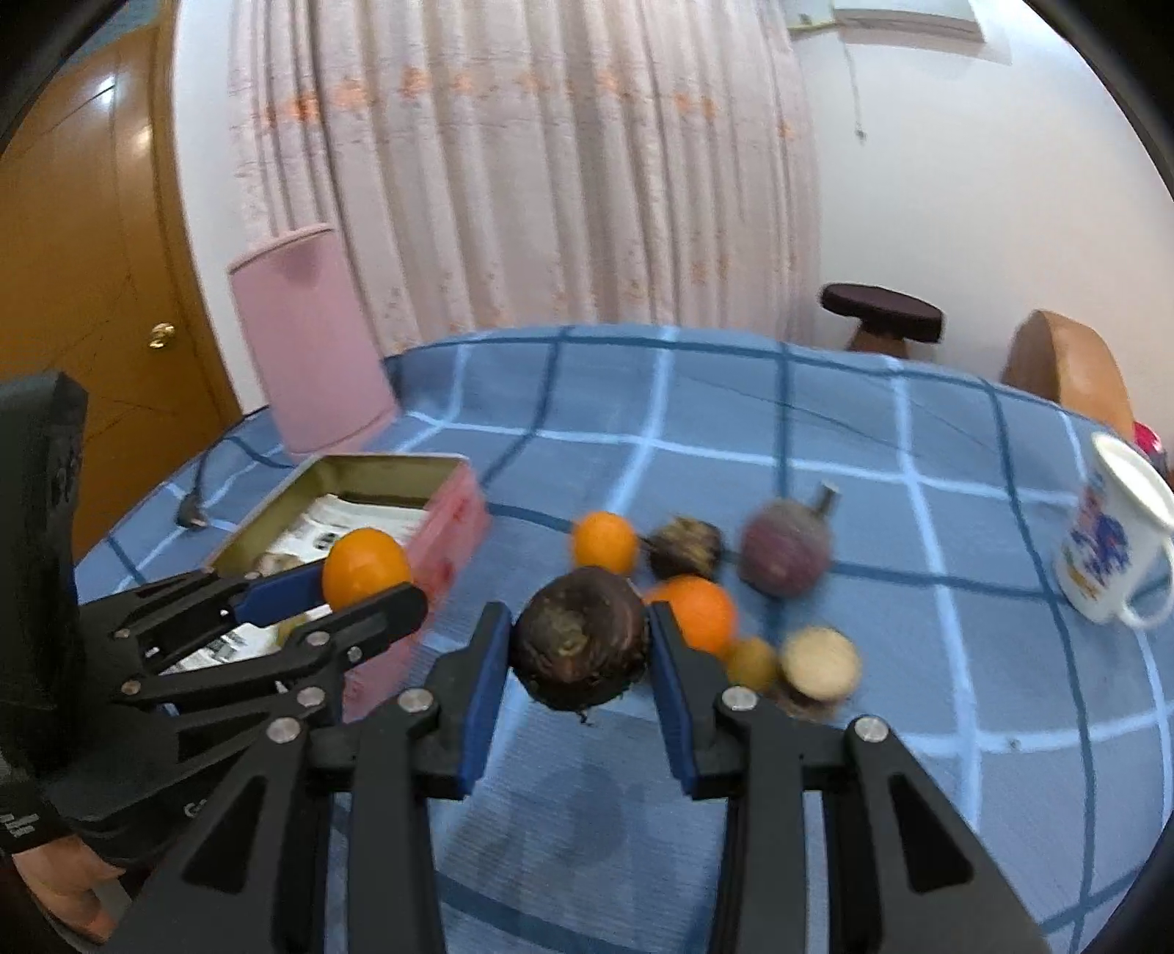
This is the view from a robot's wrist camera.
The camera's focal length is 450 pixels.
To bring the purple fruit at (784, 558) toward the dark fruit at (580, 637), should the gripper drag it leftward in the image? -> yes
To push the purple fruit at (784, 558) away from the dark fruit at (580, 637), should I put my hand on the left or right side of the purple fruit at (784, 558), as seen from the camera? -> left
